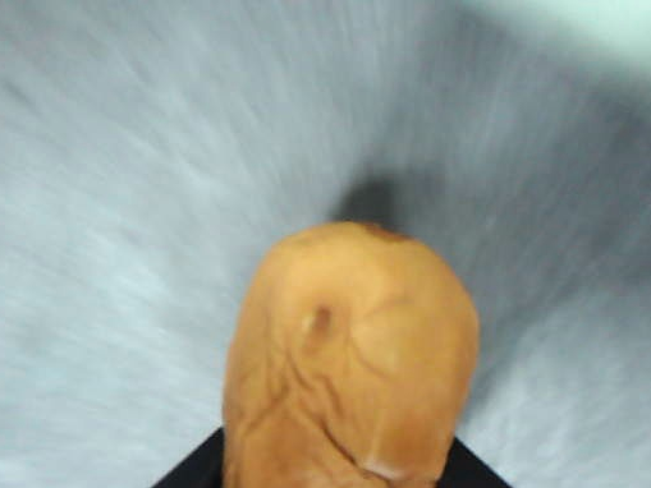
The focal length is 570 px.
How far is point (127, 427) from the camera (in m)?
0.178
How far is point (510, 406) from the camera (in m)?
0.164
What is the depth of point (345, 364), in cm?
9.5
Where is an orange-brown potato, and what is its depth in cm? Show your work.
Pixel: (353, 357)
Edges: (225, 414), (454, 425)
Apparent size = sqrt((454 - 225)^2 + (425 - 414)^2) = 229 px
Physical size: about 4.0 cm
Depth = focal length * physical size / apparent size = 570 * 4.0 / 229 = 10.0 cm
